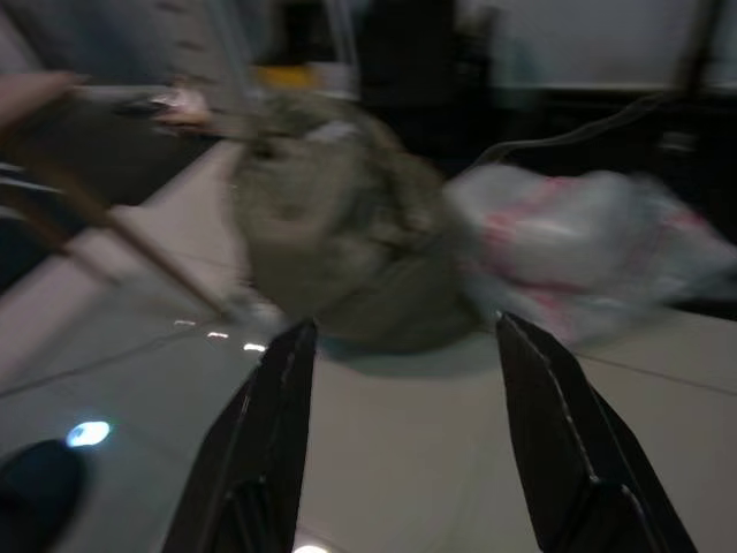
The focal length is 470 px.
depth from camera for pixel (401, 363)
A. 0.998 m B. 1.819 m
A
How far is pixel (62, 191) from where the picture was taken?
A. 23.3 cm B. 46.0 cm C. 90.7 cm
C
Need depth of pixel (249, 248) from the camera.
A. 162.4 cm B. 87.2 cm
B
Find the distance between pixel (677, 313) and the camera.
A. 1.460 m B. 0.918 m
B
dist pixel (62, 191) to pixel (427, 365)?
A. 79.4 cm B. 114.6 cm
A
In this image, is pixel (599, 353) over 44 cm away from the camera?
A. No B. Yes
B
